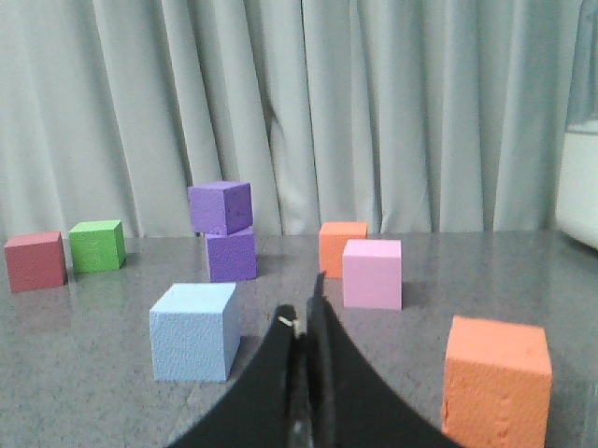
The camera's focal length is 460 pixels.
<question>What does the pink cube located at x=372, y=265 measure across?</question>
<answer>60 mm</answer>
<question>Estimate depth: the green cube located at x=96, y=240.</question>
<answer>642 mm</answer>
